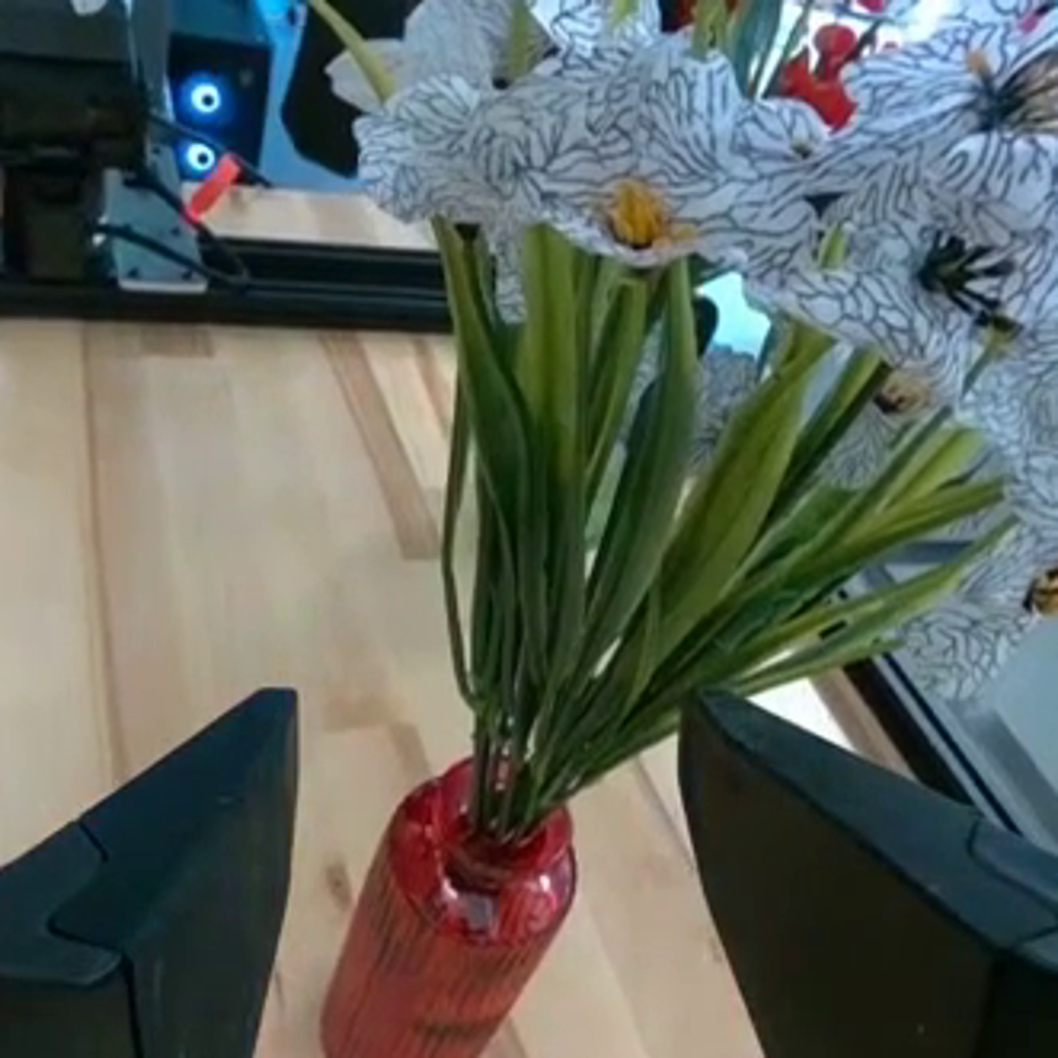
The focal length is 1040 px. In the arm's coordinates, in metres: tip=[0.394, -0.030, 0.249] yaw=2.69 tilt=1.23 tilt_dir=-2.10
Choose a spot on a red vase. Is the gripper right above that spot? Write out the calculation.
Red vase: at (461, 909)
Where the gripper would land: below the picture
Offset right in the picture: about 0.028 m
Offset up in the picture: about 0.066 m
Picture right, in the arm's axes = (cos(yaw), sin(yaw)) = (cos(2.69), sin(2.69)) = (-0.900, 0.436)
Picture up, in the arm's axes = (-sin(yaw), cos(yaw)) = (-0.436, -0.900)
Move = offset right * picture right + offset up * picture up = 0.028 * (-0.900, 0.436) + 0.066 * (-0.436, -0.900) = (-0.054, -0.047) m
Goal = tip + move = (0.394, -0.030) + (-0.054, -0.047) = (0.340, -0.077) m
Length of the move = sqrt((-0.054)^2 + (-0.047)^2) = 0.072 m
Lined up (within 0.02 m)? 0.072 >= 0.02, so no
